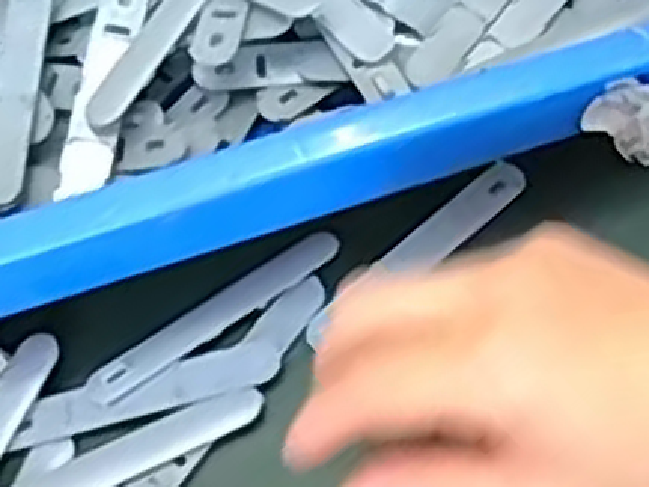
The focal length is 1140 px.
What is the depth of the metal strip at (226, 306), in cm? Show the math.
Edge pixels: (89, 397), (337, 238)
Real span ≈ 10.1 cm
Span in the image = sqrt((337 - 89)^2 + (397 - 238)^2) = 295 px
Distance = focal length * real span / span in the image = 1140 * 10.1 / 295 = 39.0 cm
